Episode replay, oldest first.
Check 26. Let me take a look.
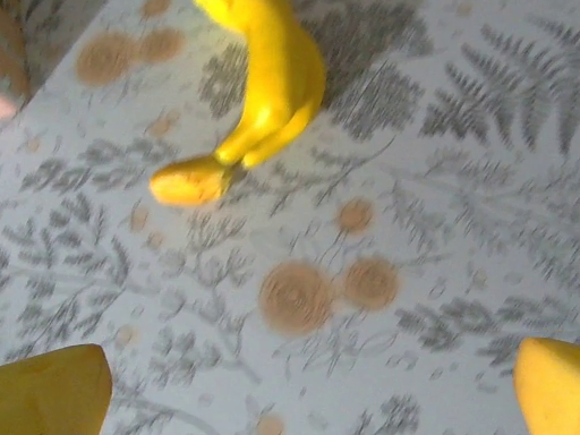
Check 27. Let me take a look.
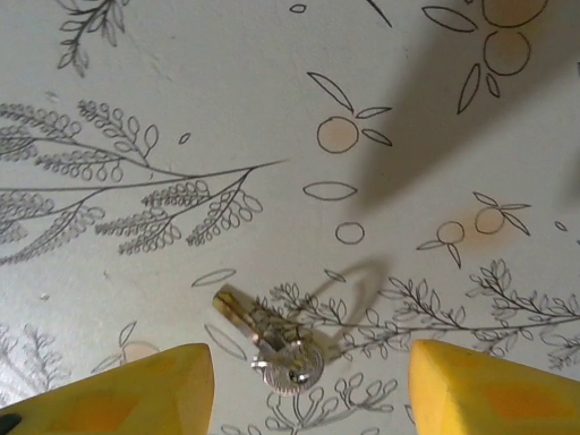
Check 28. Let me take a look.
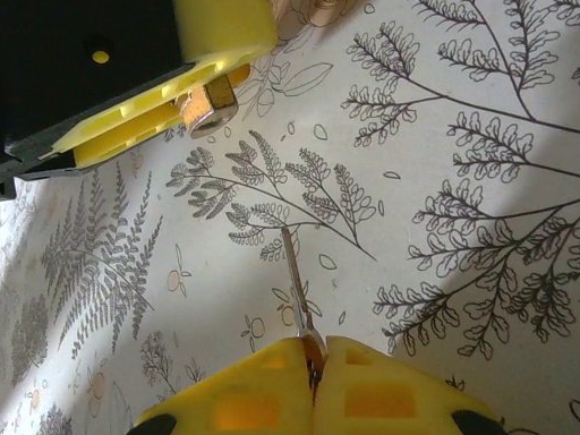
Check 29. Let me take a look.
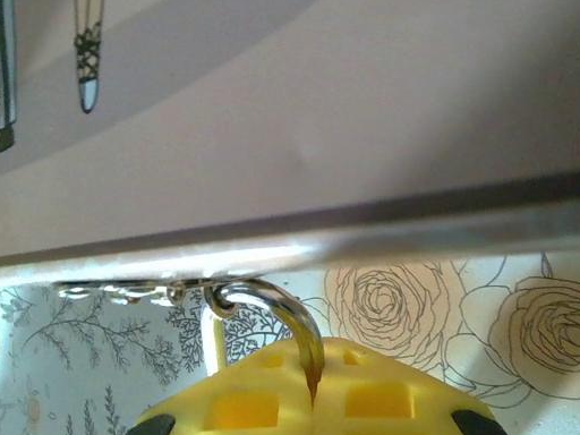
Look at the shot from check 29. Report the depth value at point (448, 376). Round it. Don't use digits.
eleven centimetres
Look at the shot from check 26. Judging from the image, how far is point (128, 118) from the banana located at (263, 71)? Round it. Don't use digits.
twelve centimetres
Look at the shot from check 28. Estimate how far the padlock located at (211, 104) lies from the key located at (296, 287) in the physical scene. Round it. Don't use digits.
five centimetres
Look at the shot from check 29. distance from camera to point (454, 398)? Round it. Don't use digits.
seven centimetres
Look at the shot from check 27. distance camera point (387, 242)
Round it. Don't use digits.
ten centimetres
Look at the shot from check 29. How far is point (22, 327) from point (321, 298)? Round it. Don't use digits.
twenty centimetres
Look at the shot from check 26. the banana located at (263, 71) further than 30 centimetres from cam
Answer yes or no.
no
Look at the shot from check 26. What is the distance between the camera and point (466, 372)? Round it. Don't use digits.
twenty-two centimetres
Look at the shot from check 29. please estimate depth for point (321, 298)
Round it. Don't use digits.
thirteen centimetres
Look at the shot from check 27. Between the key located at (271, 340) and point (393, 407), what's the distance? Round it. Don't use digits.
four centimetres
